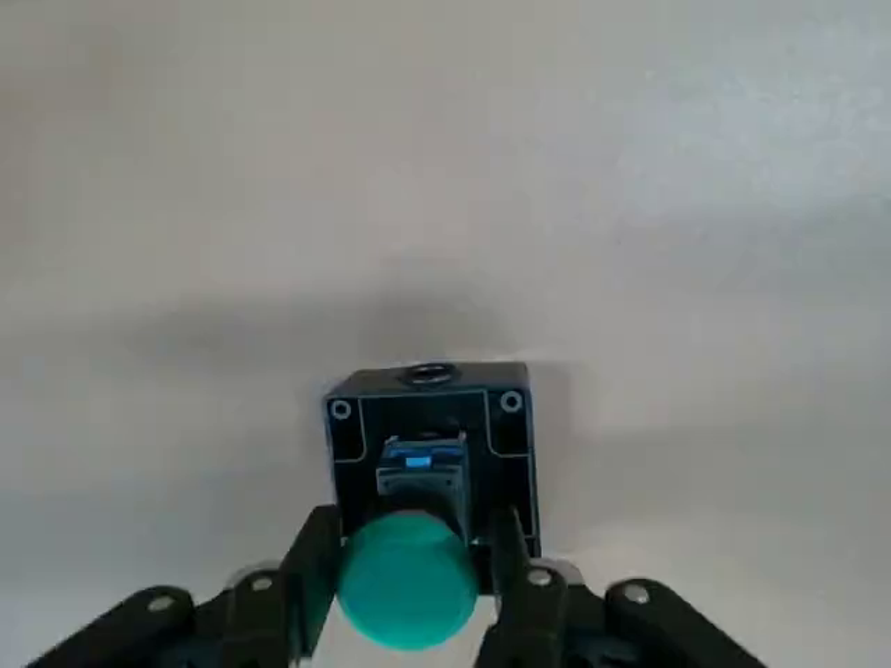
Query: how should u move the fingers to reach the black block at (x=432, y=405) (side, height, depth)
Roughly is fine.
Result: 3 mm to the right, 29 mm up, 27 mm forward
Query: Tell the distance of the fingers tips to the green button at (x=409, y=582). Roughly is fine.
Result: 24 mm
